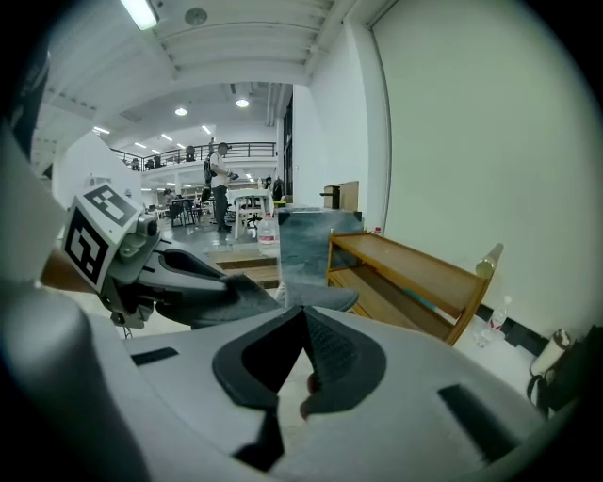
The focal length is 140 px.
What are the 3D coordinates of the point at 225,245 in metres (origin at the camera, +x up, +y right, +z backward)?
(-0.137, -1.101, -1.872)

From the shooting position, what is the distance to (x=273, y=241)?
1699 millimetres

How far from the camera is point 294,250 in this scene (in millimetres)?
797

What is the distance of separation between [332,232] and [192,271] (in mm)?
711

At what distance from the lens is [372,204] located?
2.788 ft

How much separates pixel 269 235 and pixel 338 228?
105.6 centimetres

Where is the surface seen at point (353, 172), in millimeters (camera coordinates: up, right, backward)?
(453, 363, -942)

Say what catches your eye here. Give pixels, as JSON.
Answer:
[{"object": "slipper", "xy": [316, 299]}]

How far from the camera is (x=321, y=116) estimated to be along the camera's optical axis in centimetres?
133.9

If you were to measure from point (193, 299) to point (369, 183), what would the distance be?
3.139 feet

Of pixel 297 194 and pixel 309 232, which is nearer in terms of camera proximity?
pixel 309 232

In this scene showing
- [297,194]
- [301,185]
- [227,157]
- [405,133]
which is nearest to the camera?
[405,133]

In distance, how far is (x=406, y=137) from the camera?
0.638 m

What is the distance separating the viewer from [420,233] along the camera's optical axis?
0.651m

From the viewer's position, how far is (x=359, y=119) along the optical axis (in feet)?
2.542

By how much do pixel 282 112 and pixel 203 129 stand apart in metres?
3.853

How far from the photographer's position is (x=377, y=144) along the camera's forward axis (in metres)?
0.758

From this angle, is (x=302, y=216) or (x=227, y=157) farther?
(x=227, y=157)
